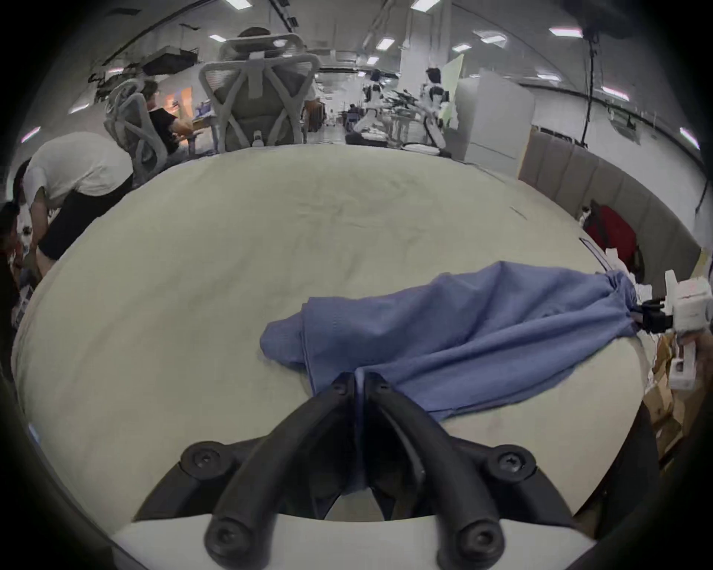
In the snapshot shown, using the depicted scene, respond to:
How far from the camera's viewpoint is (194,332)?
0.124 metres

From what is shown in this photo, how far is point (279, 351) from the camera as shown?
119 millimetres

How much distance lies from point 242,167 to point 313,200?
1.246 feet

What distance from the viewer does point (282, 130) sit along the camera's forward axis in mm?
821

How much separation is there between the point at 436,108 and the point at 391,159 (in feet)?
7.969

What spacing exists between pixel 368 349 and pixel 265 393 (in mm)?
66

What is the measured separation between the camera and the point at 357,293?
167mm

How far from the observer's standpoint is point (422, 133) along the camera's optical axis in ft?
8.589

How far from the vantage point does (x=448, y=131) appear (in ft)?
8.845

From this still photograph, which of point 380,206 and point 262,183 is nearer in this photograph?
point 380,206

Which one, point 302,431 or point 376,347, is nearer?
point 302,431

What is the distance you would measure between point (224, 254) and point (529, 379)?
29.7 cm

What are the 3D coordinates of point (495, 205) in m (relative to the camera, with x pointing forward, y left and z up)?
(0.404, -0.324, 0.187)

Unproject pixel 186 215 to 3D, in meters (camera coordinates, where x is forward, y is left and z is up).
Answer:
(0.262, 0.280, 0.116)

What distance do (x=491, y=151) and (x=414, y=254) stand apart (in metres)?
3.382

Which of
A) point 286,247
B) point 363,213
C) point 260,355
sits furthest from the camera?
point 363,213

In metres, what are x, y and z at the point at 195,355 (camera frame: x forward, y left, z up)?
(0.111, 0.109, -0.047)

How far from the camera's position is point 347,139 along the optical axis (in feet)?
9.738

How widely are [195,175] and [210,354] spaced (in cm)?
67.0

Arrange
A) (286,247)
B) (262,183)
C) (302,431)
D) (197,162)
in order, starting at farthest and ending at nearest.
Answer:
1. (197,162)
2. (262,183)
3. (286,247)
4. (302,431)

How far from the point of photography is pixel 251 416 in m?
0.092

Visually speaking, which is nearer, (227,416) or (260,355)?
(227,416)

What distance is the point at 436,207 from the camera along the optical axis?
12.91 inches
